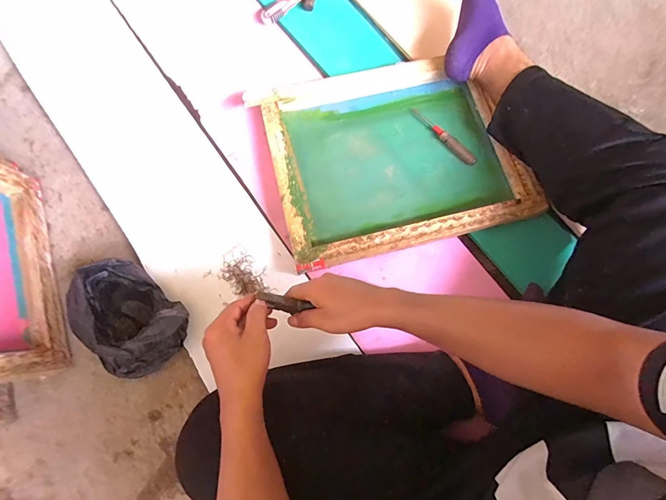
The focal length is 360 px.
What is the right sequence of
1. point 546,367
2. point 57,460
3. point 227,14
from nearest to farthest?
1. point 546,367
2. point 57,460
3. point 227,14

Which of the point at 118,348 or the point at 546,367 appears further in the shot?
the point at 118,348

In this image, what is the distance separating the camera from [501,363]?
37.6 centimetres

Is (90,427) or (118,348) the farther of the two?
(90,427)

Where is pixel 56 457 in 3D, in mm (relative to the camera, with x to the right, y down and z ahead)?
(-454, 340, 583)

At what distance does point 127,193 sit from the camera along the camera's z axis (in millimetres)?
684

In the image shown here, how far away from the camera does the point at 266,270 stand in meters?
0.647

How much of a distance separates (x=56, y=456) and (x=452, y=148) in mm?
875

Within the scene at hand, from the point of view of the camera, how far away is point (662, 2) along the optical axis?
80.5 centimetres

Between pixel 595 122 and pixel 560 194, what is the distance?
120 millimetres

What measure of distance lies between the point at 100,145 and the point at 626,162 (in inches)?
34.99

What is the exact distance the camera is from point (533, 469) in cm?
35.9

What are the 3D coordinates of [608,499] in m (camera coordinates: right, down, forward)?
(0.233, 0.210, 0.300)

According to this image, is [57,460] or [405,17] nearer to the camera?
[57,460]

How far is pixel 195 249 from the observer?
66.1cm

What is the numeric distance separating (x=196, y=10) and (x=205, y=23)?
0.037 meters

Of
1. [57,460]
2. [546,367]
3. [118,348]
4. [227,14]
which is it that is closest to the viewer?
[546,367]

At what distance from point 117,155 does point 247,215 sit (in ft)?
0.959

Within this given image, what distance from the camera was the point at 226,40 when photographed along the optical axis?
770 millimetres

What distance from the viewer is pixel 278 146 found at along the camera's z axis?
2.190 ft

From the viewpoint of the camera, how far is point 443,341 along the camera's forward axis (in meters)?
0.406

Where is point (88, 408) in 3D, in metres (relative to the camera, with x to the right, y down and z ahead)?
(-0.416, 0.268, 0.604)

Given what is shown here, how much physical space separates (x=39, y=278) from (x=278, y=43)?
2.123 ft
